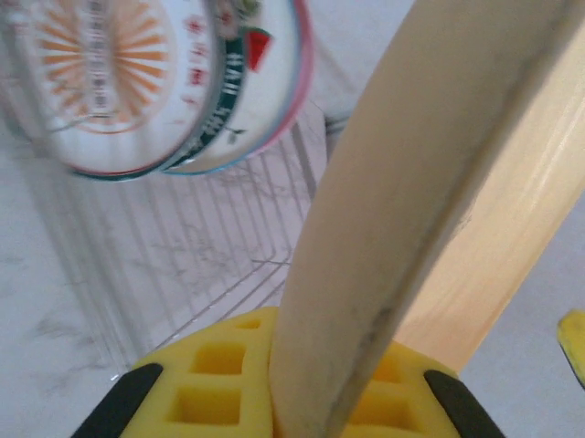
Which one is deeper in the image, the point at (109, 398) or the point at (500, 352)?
point at (500, 352)
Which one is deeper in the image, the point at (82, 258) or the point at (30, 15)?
point at (82, 258)
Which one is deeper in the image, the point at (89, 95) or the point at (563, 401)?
point at (563, 401)
